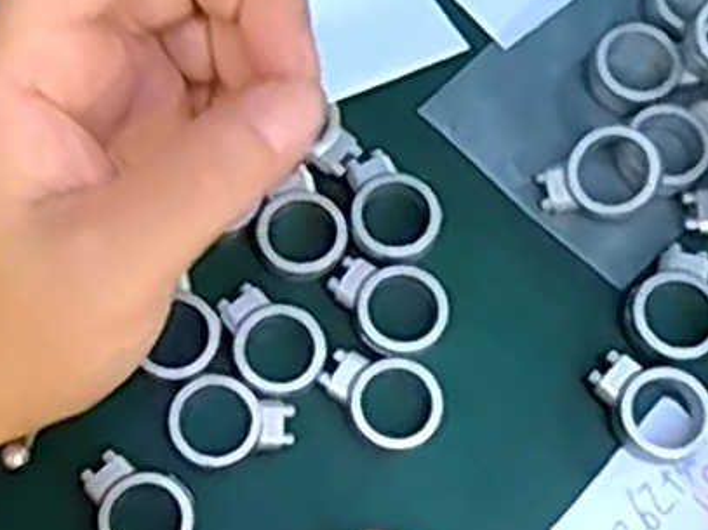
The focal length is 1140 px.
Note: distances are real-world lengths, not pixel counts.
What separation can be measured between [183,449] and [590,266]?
0.132 meters

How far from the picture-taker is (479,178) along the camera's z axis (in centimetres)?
35.1

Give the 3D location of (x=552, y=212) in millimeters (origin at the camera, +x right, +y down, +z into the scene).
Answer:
(58, -15, 347)

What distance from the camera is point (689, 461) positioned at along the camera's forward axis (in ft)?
1.073

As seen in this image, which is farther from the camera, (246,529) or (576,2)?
(576,2)

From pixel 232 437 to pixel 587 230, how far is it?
0.403 feet

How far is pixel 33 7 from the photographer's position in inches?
8.21

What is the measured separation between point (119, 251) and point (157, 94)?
0.155 feet

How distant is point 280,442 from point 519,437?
2.65 inches

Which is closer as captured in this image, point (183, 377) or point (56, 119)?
point (56, 119)

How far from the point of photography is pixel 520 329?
1.094 feet

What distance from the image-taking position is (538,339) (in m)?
0.333

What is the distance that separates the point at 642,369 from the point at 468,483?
58mm

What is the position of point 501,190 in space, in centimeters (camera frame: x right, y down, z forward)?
(4.4, -2.2, 35.0)

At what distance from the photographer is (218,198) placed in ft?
0.711

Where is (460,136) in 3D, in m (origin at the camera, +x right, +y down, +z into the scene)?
(0.032, -0.039, 0.353)

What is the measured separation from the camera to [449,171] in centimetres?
35.0

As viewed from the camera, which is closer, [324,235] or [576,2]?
[324,235]

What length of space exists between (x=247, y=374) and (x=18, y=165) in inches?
4.86

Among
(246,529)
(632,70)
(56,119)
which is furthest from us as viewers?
(632,70)

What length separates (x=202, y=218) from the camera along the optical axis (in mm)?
216

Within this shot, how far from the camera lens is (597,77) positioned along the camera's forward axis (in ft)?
1.177

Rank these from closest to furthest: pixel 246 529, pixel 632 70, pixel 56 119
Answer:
pixel 56 119
pixel 246 529
pixel 632 70
